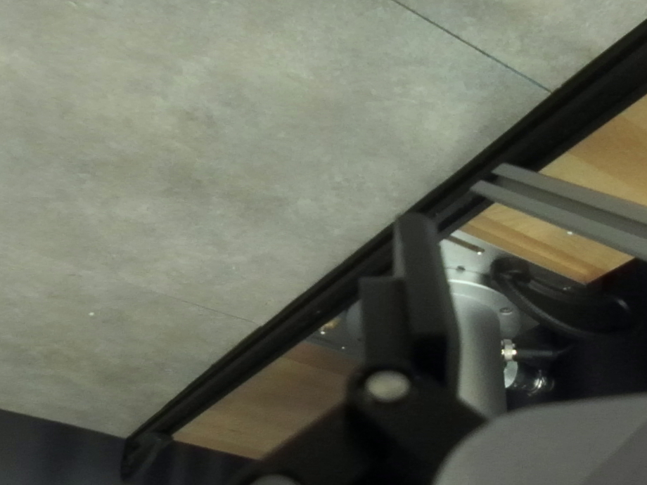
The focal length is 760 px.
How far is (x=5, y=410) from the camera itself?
2.626 ft

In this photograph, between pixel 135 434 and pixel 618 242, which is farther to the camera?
pixel 135 434

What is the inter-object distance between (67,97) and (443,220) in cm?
21.3

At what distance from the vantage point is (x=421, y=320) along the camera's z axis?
0.114 metres

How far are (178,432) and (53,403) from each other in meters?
0.125

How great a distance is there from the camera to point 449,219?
0.437 m

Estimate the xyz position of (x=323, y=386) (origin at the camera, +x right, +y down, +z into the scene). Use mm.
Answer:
(1, 127, 674)

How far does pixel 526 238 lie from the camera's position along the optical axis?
490 mm

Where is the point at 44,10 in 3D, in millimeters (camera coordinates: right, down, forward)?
(-125, -105, 349)

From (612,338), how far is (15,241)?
414 millimetres

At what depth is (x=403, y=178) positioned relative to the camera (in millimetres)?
425

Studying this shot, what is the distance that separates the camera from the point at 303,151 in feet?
1.358

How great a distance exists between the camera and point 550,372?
1.904 ft

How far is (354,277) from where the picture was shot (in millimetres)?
503

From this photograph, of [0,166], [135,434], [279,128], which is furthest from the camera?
[135,434]

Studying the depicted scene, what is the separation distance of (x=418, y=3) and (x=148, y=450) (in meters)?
0.571

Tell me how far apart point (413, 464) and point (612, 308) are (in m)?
0.469

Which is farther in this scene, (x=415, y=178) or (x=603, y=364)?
(x=603, y=364)

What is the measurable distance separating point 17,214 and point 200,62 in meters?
0.195

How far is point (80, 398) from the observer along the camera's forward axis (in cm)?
75.3

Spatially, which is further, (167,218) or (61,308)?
(61,308)

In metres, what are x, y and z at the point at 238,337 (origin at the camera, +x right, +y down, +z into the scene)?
(-0.067, 0.075, 0.608)

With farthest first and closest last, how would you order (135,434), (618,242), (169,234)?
(135,434)
(169,234)
(618,242)
